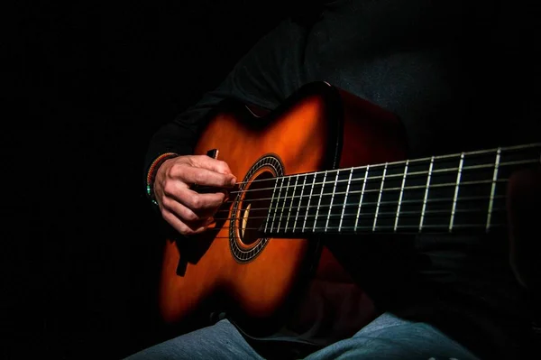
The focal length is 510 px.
Along the camera's viewing axis, the acoustic guitar is 44.5 centimeters out.
The range from the camera to the beaded bracelet at (153, 172) is 72.9 centimeters.
In camera coordinates, the black sleeve at (240, 85) has a depth of 77.3 centimeters.
The estimated depth of the guitar neck from the camera is 38.1 centimeters.
